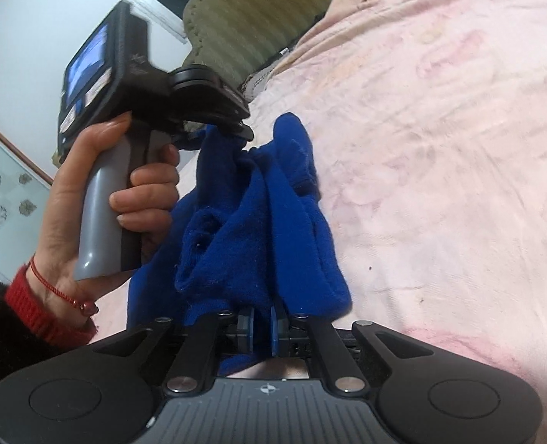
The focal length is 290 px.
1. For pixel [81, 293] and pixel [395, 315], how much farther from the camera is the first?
About 0.052 m
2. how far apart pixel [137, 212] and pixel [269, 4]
About 1.489 m
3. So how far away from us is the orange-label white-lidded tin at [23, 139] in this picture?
The camera can't see the orange-label white-lidded tin from here.
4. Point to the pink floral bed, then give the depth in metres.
[442, 169], 0.129 m
